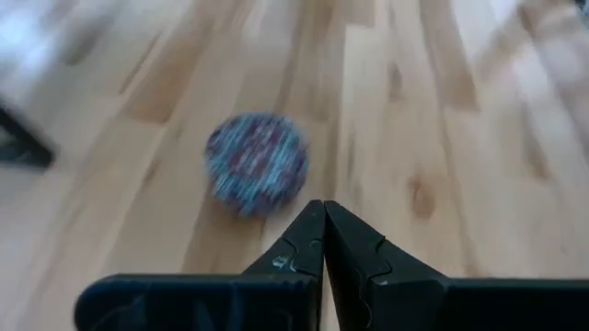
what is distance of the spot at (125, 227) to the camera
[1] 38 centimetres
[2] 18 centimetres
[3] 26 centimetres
2
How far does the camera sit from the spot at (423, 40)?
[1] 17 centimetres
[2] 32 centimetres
2
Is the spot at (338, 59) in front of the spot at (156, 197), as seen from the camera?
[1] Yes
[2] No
2
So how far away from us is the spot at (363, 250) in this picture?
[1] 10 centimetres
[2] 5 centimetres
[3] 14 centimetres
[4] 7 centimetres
4
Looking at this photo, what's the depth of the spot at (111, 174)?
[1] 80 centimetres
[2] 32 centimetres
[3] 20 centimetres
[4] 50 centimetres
3
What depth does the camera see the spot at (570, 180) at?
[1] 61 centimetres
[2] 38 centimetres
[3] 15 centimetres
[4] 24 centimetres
4
